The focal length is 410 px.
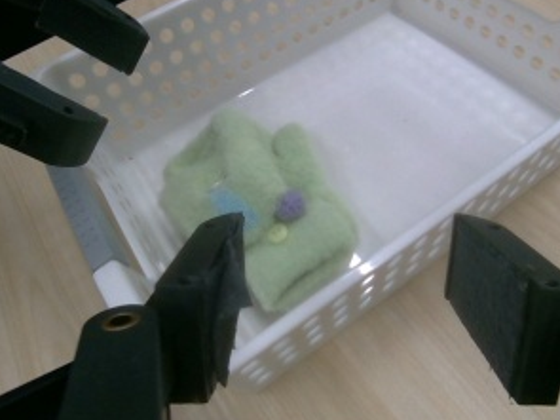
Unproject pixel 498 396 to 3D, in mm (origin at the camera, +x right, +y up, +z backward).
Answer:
(103, -88, -187)

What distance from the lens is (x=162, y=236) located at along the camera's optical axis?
0.877 ft

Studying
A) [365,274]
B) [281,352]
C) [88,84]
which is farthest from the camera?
[88,84]

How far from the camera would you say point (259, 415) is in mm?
203

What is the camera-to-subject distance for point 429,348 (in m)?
0.203

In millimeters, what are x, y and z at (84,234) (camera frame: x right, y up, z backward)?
(-80, -10, -176)

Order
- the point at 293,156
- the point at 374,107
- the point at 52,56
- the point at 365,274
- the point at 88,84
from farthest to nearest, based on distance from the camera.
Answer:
1. the point at 52,56
2. the point at 374,107
3. the point at 88,84
4. the point at 293,156
5. the point at 365,274

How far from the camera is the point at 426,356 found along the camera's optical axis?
0.202 metres

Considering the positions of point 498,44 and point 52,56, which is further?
point 52,56

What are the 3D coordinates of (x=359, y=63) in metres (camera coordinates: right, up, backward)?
(0.063, 0.115, -0.321)

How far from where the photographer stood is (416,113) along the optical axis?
0.937ft

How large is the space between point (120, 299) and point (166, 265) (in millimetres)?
99

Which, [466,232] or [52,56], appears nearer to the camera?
[466,232]

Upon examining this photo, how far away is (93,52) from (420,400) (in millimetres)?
221

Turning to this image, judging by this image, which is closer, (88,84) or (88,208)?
(88,208)

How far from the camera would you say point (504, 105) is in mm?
275

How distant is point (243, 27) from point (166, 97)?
0.073m

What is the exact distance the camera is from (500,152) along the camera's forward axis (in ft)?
0.840

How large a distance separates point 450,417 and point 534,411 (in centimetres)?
3.8

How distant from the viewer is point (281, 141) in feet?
0.768

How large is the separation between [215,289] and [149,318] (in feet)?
0.043

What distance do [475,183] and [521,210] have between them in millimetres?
102

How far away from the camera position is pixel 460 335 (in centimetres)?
20.4
